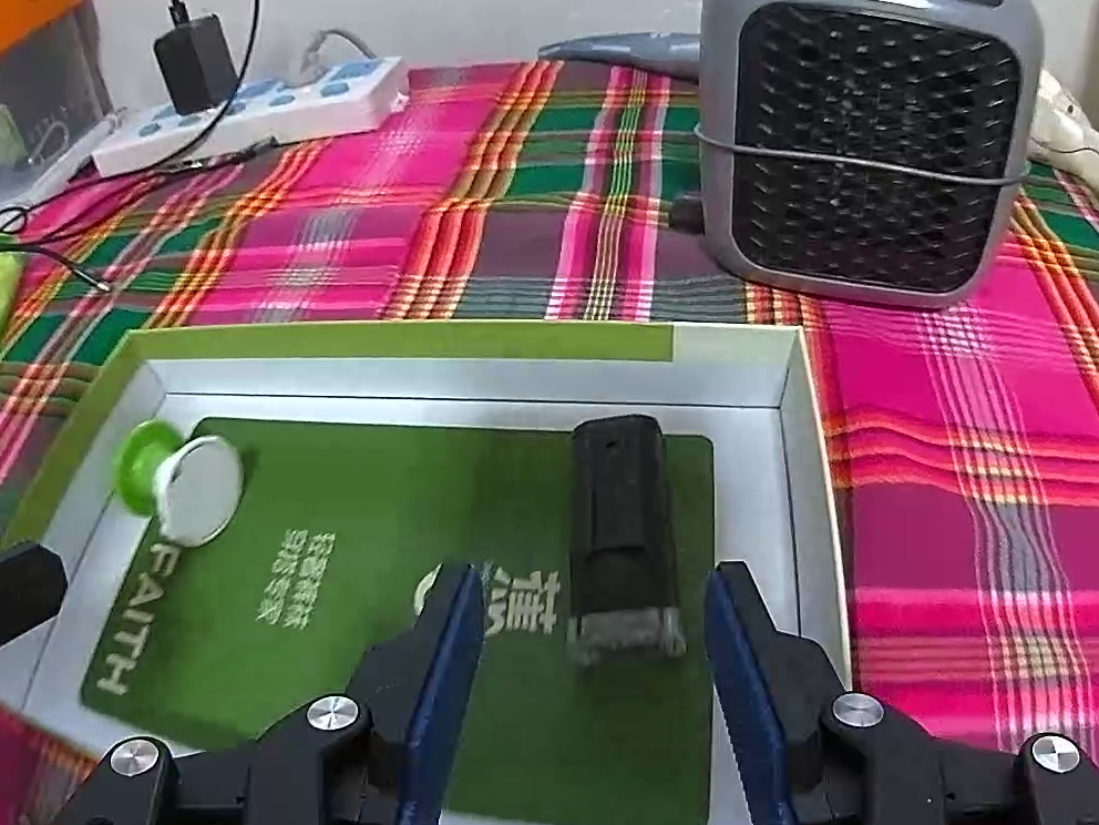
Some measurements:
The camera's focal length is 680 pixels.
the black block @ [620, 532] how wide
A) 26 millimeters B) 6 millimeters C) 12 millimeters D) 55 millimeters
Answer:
A
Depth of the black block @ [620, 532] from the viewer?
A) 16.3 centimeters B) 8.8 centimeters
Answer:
A
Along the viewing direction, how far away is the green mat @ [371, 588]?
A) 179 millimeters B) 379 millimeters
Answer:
A
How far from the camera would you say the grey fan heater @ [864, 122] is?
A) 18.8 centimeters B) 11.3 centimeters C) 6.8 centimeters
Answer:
A
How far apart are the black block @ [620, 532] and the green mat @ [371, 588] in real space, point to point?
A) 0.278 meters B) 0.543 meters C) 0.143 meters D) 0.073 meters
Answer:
D
